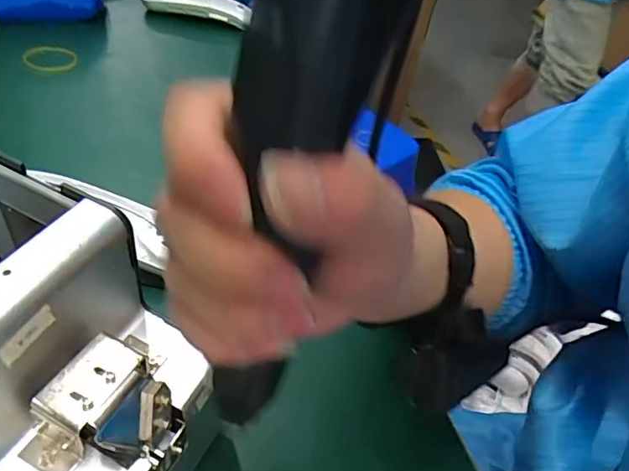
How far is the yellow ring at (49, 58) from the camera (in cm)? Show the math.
Endpoints: (21, 60), (78, 60)
Actual size ≈ 6.6 cm
Size in pixels = 78 - 21 = 57 px
Focal length ≈ 540 px
Depth = focal length × actual size / size in pixels = 540 × 6.6 / 57 = 62.5 cm
